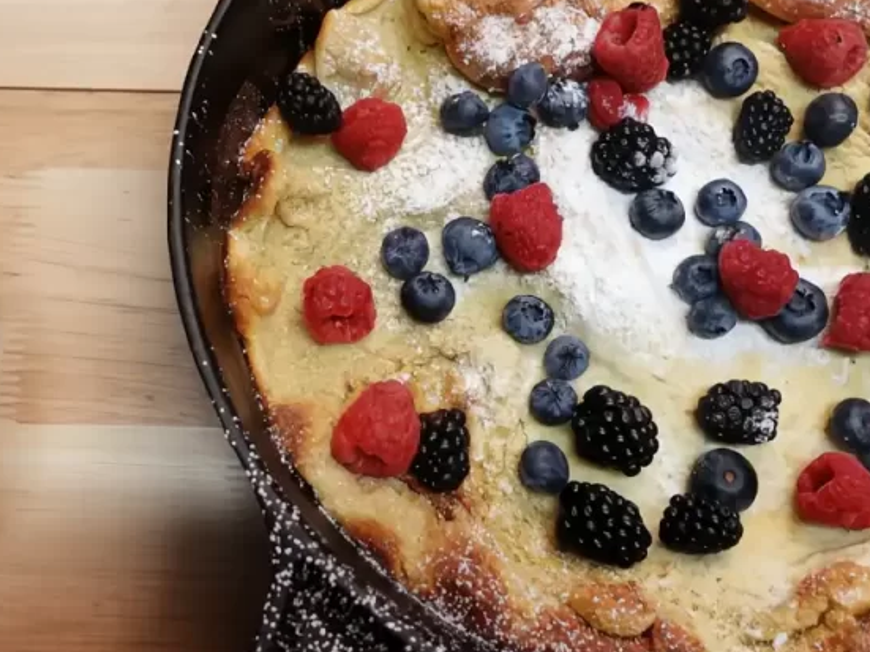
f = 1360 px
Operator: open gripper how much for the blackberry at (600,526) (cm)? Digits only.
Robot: 1.7
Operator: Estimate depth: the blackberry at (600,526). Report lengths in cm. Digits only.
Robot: 32.7
